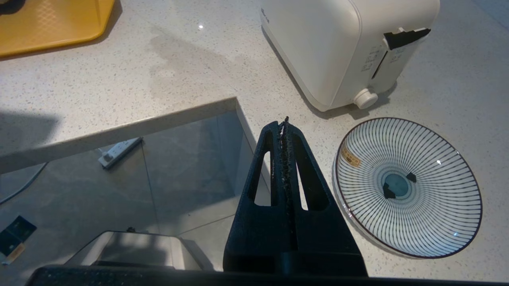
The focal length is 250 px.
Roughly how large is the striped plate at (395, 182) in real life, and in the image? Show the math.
Physical size ≈ 19.3 cm
Endpoints: (336, 157), (480, 218)
Size in the image = √((480 - 336)² + (218 - 157)²) = 156 px
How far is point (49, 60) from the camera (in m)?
0.40
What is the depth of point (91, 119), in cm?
36.1
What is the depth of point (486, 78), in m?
0.48
